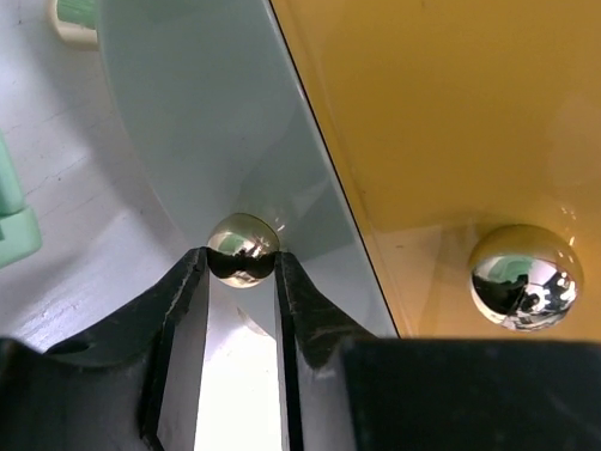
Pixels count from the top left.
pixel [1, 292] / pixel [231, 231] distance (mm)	75
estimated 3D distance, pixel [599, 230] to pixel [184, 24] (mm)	107
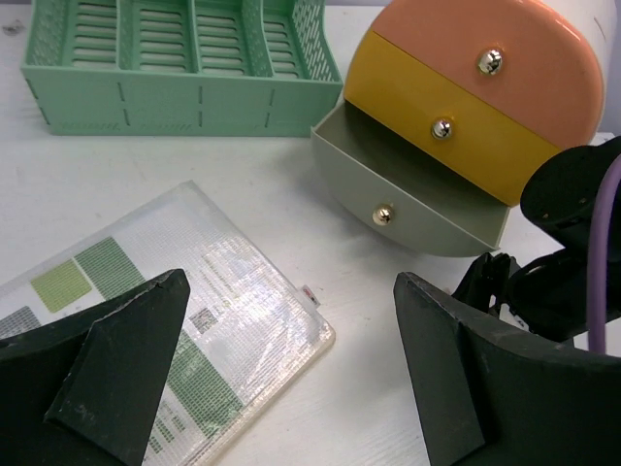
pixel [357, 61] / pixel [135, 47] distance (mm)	320
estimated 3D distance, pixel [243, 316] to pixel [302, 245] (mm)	106
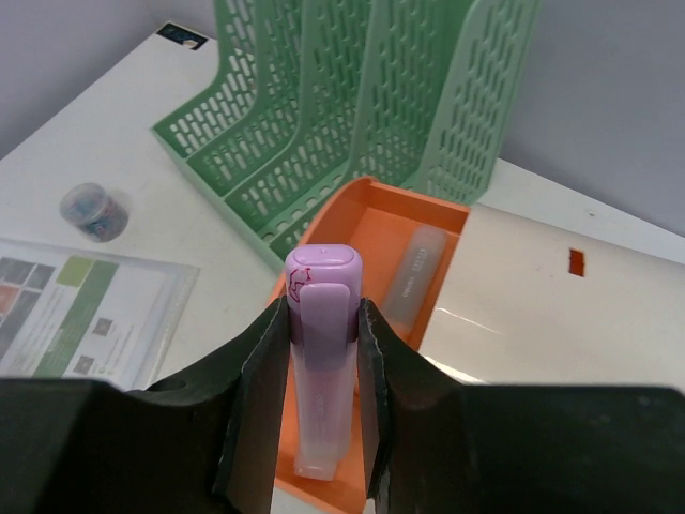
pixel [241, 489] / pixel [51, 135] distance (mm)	779
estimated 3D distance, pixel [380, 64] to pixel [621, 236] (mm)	325
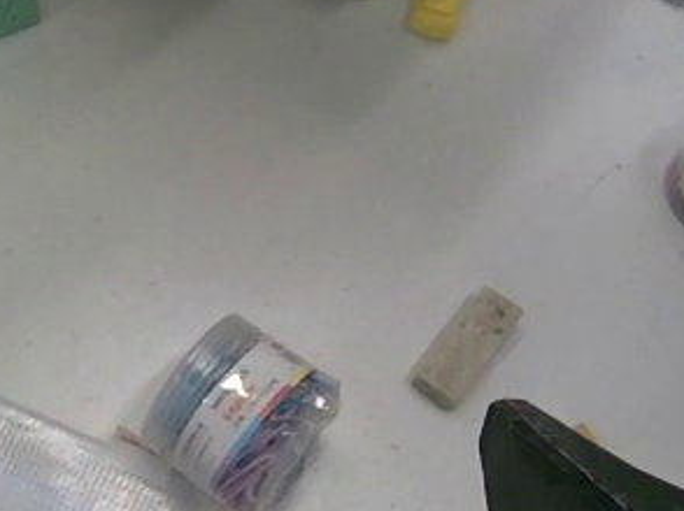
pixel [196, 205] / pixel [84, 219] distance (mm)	49
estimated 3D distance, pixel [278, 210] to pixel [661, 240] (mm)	179
